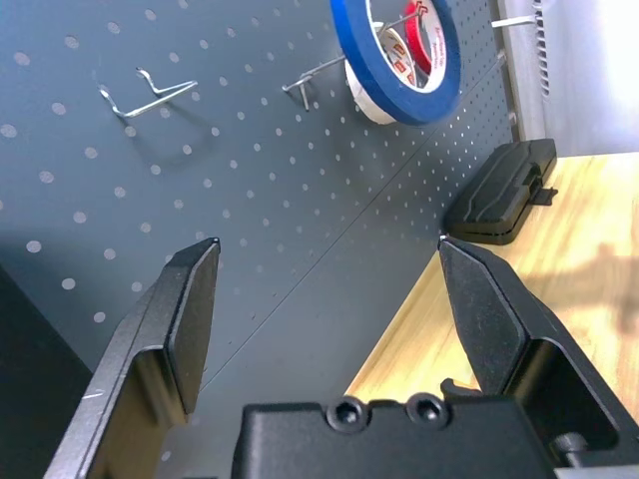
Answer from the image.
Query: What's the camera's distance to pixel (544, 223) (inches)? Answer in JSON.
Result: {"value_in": 22.1}
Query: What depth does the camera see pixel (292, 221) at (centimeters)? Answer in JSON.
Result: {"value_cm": 32.5}
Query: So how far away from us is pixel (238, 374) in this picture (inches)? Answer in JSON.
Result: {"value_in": 11.3}
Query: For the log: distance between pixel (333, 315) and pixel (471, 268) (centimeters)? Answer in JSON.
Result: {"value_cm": 28.0}
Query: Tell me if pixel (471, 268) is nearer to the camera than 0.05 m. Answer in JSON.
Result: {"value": false}
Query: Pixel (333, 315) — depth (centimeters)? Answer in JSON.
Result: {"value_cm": 37.7}
